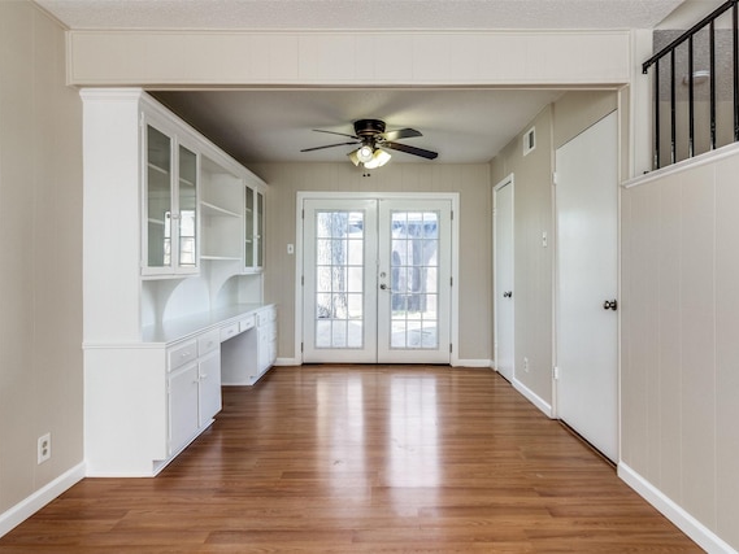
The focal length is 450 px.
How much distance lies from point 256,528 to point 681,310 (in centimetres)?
213

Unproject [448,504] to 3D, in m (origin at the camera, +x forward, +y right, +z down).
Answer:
(2.19, 0.39, 1.11)

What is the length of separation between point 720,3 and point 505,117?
4.95 feet

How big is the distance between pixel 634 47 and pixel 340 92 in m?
1.78

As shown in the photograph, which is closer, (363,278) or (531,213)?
(531,213)

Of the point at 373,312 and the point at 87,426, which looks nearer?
the point at 87,426

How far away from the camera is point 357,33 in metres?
2.43

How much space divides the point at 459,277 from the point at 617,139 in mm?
2930

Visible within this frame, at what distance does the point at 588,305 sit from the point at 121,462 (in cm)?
296

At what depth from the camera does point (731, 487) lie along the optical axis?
1.70 meters

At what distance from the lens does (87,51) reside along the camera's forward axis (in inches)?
94.7

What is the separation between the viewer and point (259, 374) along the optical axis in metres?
4.52

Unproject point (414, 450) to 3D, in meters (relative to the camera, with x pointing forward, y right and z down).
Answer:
(2.82, 0.29, 1.10)

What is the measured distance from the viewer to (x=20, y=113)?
206cm

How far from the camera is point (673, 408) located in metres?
2.04

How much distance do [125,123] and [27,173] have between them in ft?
1.91

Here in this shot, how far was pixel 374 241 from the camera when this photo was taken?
210 inches

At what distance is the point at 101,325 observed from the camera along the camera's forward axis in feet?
8.17

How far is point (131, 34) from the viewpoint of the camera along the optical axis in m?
2.43

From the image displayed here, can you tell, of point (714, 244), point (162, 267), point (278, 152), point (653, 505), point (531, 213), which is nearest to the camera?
point (714, 244)

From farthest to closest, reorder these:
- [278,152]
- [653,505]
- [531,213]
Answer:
[278,152], [531,213], [653,505]

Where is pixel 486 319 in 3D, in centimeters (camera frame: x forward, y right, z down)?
(533, 139, 51)
